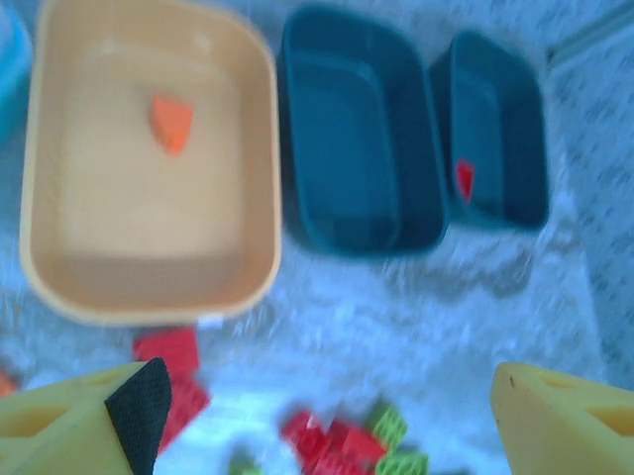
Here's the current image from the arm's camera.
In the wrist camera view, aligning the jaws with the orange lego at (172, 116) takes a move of 123 millimetres left and 27 millimetres up.
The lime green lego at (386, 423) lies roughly 317 millimetres from the fingertips.
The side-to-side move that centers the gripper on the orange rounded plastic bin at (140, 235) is 150 millimetres left.
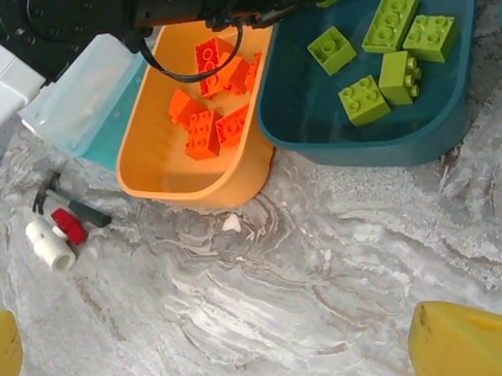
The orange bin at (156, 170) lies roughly 430 millimetres from the fingertips.
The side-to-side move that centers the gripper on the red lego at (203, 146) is 6 millimetres left.
